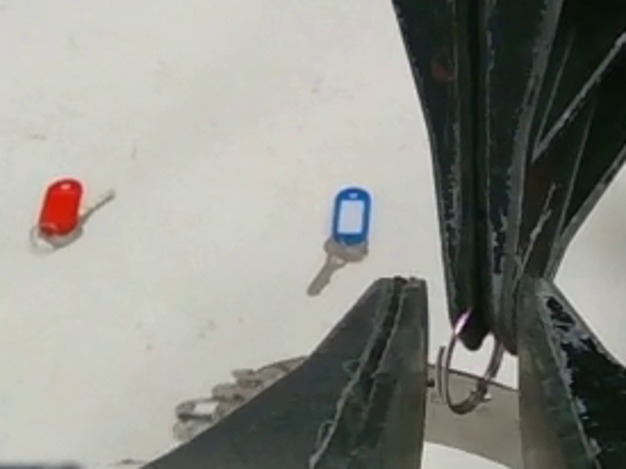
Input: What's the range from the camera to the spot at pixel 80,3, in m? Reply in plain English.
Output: The z-distance from the camera to the spot at pixel 80,3 is 0.783 m.
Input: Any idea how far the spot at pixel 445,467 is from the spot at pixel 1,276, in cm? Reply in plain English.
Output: In the real scene, the spot at pixel 445,467 and the spot at pixel 1,276 are separated by 27.7 cm, point to point.
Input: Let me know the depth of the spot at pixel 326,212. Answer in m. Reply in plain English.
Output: The range from the camera to the spot at pixel 326,212 is 0.618 m.
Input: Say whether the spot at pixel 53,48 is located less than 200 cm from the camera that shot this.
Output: yes
